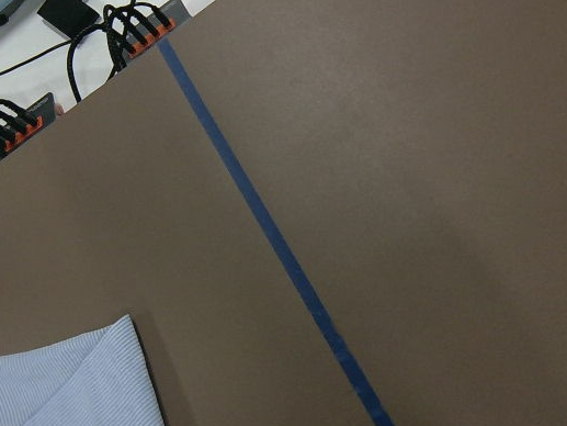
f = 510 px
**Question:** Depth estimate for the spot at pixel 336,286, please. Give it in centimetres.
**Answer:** 33.7 cm

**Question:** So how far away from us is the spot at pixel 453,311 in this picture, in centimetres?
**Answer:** 31.6 cm

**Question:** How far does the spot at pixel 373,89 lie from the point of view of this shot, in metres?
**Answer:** 0.359 m

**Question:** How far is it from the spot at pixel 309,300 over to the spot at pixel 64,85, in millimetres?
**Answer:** 398 mm

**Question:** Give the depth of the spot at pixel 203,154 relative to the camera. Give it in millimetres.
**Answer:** 382 mm

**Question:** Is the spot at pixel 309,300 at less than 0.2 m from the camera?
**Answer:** No

